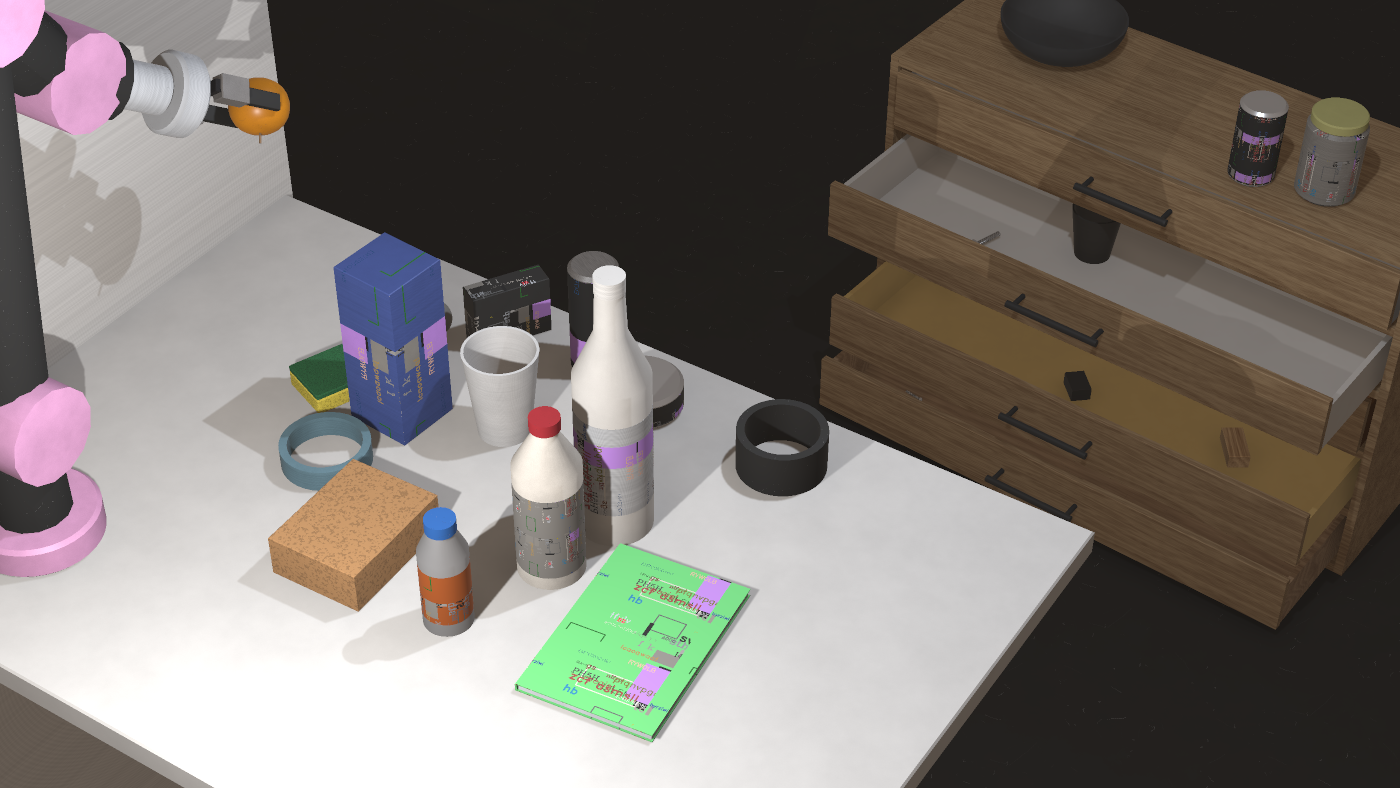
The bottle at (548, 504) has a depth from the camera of 7.0 ft.
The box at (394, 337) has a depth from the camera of 7.4 ft.
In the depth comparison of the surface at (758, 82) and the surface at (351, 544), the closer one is the surface at (351, 544).
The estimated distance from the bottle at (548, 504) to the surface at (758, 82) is 8.2 ft.
